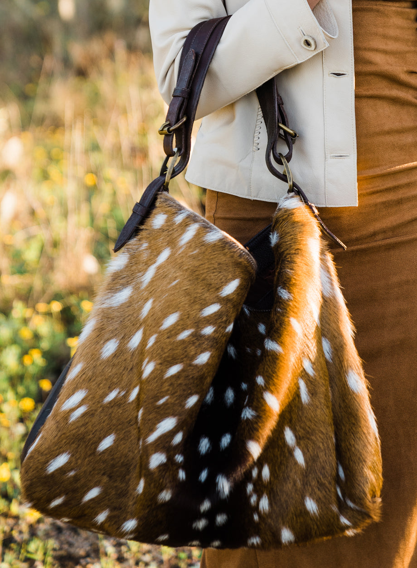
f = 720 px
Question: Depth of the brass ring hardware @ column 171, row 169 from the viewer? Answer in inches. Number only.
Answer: 32.4

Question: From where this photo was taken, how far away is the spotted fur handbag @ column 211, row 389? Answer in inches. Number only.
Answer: 32.1

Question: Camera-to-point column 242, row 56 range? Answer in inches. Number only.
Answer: 32.3

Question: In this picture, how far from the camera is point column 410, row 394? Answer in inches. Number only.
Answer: 36.6

